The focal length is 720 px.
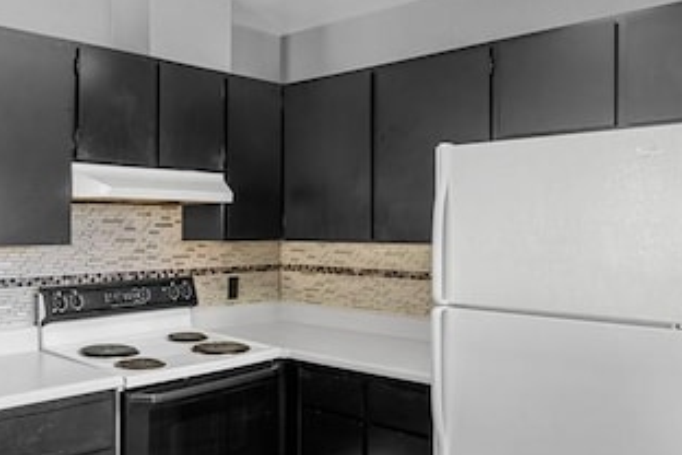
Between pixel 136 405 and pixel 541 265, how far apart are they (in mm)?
1430

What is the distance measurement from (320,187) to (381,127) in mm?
430

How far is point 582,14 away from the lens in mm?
3178

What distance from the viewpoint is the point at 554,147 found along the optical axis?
2272 mm

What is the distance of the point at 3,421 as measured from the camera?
6.86 ft

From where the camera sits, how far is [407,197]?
3.18m

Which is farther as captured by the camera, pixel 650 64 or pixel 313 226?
pixel 313 226

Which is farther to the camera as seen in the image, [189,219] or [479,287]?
[189,219]

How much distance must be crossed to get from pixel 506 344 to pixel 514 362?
0.06m

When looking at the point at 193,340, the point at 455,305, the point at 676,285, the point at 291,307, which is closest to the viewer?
the point at 676,285

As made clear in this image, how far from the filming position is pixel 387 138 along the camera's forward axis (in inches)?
128

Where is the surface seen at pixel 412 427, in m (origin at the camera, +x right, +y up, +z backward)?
(0.25, -0.74, -2.72)

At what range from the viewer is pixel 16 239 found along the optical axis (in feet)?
8.08

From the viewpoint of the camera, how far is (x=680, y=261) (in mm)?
2049

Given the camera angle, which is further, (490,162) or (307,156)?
(307,156)

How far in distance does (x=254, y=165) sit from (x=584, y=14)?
154cm

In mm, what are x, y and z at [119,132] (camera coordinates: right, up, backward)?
(-908, 389, -2827)

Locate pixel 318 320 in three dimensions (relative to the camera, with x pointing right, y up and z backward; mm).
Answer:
(-138, -503, -3885)

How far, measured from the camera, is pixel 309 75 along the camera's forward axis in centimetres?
404

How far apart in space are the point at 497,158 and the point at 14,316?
1.95 metres

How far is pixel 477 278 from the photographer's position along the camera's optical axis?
240cm

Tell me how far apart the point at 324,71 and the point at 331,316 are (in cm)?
133

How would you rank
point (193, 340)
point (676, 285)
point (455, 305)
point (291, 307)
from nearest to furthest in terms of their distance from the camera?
point (676, 285) < point (455, 305) < point (193, 340) < point (291, 307)
